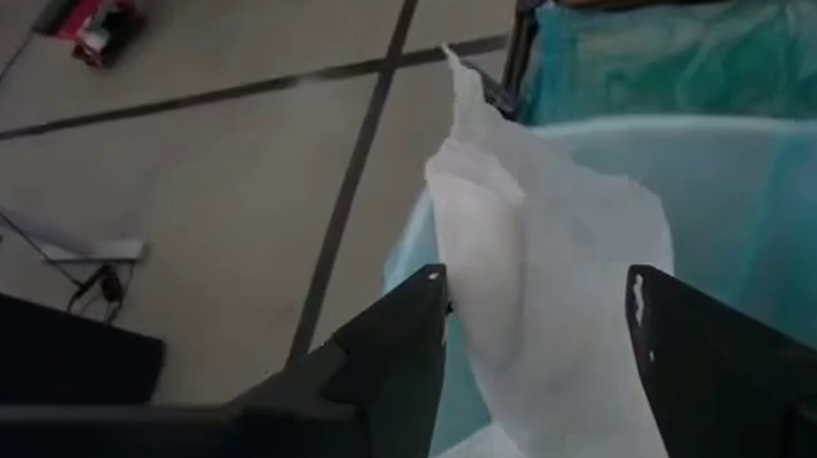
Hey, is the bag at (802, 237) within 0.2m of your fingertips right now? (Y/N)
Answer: Y
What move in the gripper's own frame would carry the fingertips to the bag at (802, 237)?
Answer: 0.096m to the right, 0.025m down, 0.078m forward
